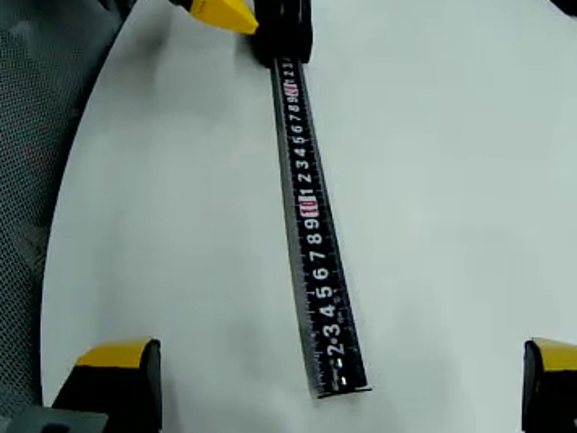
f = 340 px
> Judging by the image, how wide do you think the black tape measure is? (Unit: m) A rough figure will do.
0.02 m.
